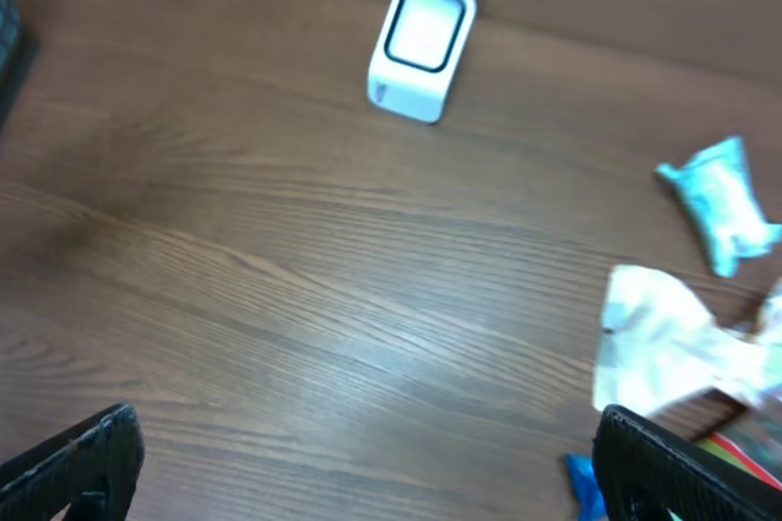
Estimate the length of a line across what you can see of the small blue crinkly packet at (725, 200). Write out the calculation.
Physical size ≈ 12.0 cm
Endpoints: (698, 152), (757, 257)
Size in pixels = √((757 - 698)² + (257 - 152)²) = 120 px
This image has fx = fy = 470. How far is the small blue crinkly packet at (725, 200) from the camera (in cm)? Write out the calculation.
Depth = focal length × physical size / size in pixels = 470 × 12.0 / 120 = 47.0 cm
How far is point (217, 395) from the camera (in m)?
0.49
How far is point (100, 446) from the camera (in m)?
0.08
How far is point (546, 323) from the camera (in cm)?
48.6
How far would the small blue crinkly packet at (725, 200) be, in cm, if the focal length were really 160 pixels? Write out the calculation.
Depth = focal length × physical size / size in pixels = 160 × 12.0 / 120 = 16.0 cm
